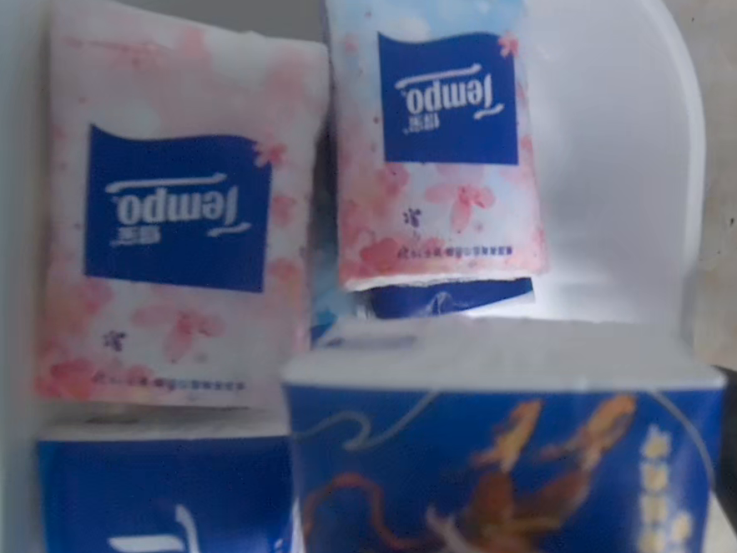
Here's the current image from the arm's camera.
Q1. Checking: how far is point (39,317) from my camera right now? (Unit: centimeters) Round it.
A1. From where the picture was taken, point (39,317) is about 13 centimeters away.

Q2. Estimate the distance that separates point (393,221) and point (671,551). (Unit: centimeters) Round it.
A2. A string stretched from point (393,221) to point (671,551) would measure 9 centimeters.

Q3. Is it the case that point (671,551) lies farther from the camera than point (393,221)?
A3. no

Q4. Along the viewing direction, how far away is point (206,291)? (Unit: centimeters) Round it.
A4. Point (206,291) sits 13 centimeters from the camera.

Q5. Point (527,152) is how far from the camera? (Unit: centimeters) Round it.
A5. The estimated depth of point (527,152) from the camera is 14 centimeters.

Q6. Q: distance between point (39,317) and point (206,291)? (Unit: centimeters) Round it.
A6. The estimated distance from point (206,291) to point (39,317) is 3 centimeters.

